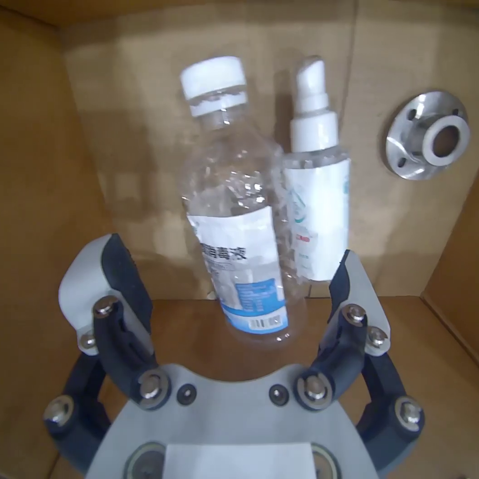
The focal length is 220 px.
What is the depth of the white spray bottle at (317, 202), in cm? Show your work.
Real size: about 13.7 cm
Edge pixels: (317, 56), (317, 281)
Size in pixels = 281 - 56 = 225 px
Distance = focal length * real size / size in pixels = 220 * 13.7 / 225 = 13.4 cm
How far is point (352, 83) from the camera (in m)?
0.129
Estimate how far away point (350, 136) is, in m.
0.144
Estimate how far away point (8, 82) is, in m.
0.092
